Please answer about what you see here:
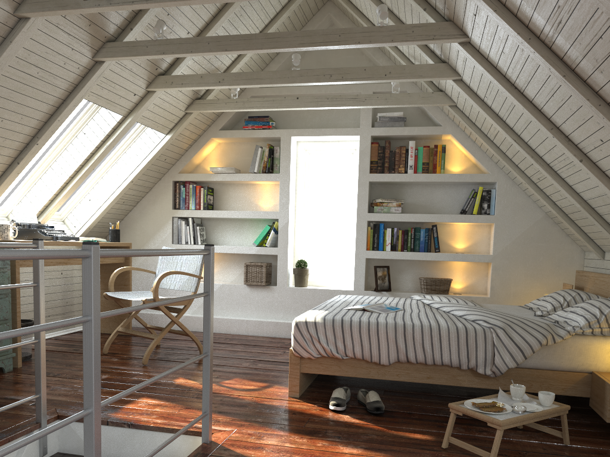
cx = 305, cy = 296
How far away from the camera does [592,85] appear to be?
198cm

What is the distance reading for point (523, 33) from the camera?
6.68ft

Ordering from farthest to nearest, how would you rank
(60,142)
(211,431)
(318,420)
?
(60,142)
(318,420)
(211,431)

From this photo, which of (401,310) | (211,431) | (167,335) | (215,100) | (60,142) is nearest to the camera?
(211,431)

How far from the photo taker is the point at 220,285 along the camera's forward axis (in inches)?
191

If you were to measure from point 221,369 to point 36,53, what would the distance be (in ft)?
6.83

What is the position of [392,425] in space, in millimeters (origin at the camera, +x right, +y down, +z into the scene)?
(409, 607, 2457)

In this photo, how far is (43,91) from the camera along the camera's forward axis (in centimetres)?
301

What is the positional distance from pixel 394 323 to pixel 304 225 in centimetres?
242

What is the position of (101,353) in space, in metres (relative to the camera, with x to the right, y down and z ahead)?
(-1.47, 0.42, 3.80)

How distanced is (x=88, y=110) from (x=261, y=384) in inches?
91.7

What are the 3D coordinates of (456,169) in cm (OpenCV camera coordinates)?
(130, -109, 449)

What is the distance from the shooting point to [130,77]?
343 cm

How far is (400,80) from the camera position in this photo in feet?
10.7

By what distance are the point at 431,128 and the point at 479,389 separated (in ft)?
7.43

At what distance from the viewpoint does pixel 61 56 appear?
2.88 m

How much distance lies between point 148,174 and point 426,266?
259 centimetres

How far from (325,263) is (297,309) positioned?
57 centimetres

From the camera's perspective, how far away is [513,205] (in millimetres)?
4223

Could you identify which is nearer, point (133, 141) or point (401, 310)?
point (401, 310)

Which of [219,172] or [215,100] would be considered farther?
[219,172]

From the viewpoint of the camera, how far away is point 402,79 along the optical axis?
10.7 feet

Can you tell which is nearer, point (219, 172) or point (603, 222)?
point (603, 222)
